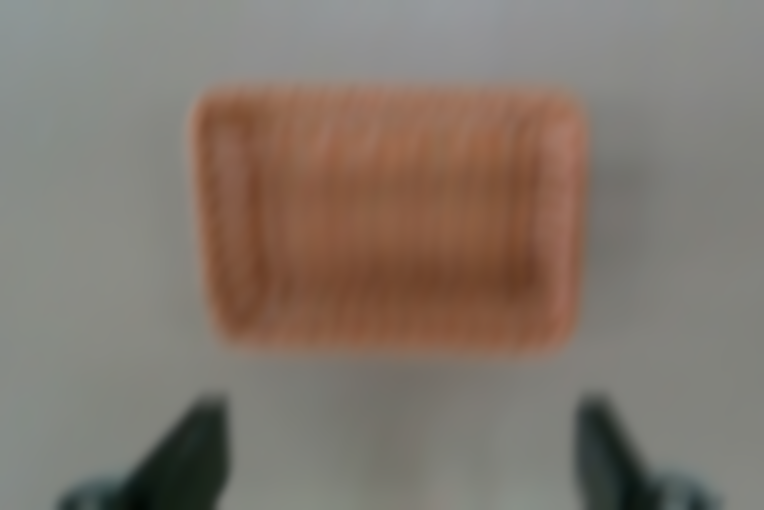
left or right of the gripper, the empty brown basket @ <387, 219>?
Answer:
left
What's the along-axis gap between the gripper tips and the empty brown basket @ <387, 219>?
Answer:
41.4 cm
